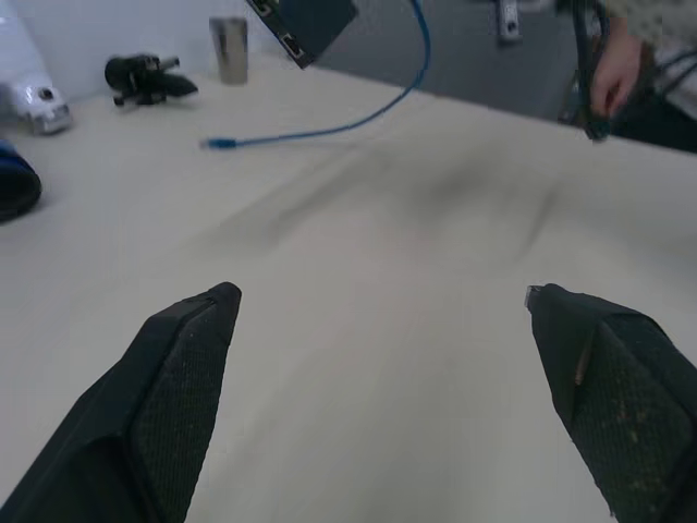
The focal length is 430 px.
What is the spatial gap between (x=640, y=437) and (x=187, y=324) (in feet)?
0.24

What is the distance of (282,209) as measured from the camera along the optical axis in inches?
15.51

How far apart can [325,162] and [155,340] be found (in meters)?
0.42

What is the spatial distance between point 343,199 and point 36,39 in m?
0.42

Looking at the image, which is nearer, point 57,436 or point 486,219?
point 57,436

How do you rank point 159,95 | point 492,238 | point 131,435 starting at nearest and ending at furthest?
point 131,435
point 492,238
point 159,95

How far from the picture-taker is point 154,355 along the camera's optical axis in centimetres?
6.7

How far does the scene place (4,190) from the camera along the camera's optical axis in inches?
13.66

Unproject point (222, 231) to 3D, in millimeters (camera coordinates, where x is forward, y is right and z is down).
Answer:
(363, -106, -27)

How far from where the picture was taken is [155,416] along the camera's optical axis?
62 millimetres

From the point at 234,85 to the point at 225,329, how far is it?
64.9 centimetres

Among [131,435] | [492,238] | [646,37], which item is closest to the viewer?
[131,435]

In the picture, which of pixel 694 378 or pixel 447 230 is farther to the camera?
pixel 447 230

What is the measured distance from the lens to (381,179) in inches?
17.67

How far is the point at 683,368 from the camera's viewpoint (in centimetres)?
6.2

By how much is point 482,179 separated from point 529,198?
0.05m

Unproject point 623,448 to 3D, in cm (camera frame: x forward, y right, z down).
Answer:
(6.7, 4.4, 2.9)

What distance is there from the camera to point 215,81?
67.8 centimetres

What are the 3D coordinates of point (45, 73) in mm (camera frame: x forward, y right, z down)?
(488, -350, -219)

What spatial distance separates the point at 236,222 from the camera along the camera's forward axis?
0.38 meters

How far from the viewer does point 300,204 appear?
1.320ft
